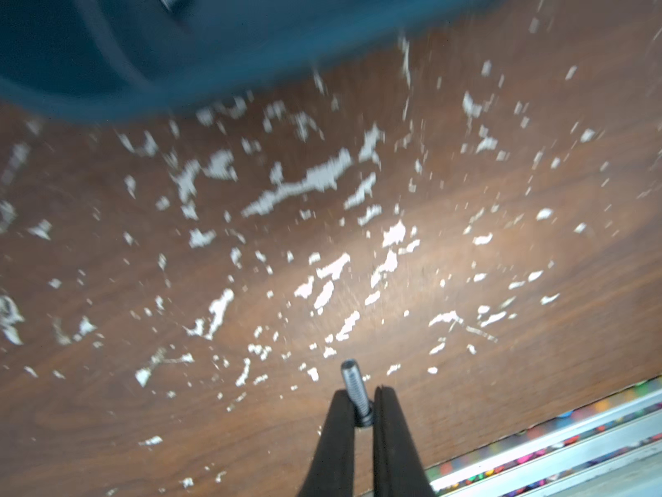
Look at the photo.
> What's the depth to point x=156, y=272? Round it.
17 cm.
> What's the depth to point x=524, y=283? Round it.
17 cm.
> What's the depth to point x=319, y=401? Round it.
20 cm.
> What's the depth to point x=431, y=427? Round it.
20 cm.
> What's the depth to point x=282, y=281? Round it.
17 cm.
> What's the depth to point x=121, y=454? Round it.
21 cm.
